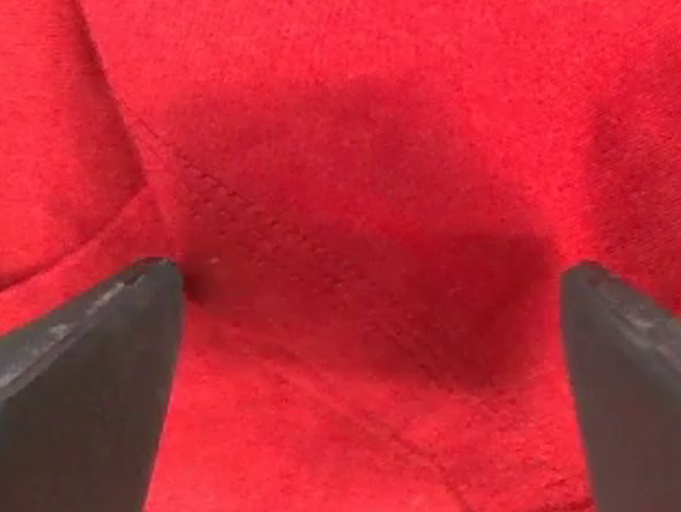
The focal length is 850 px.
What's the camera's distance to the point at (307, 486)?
186 mm
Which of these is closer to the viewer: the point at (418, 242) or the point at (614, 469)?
the point at (614, 469)
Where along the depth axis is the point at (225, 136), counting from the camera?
151 mm
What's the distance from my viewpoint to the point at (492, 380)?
168 mm
